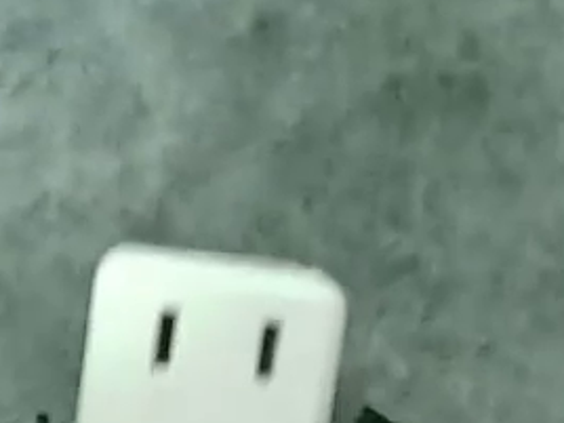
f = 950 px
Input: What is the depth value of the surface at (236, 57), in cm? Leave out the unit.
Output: 12.8
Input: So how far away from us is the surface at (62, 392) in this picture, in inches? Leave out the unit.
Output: 4.9
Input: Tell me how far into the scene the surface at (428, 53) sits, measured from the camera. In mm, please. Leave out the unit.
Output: 138
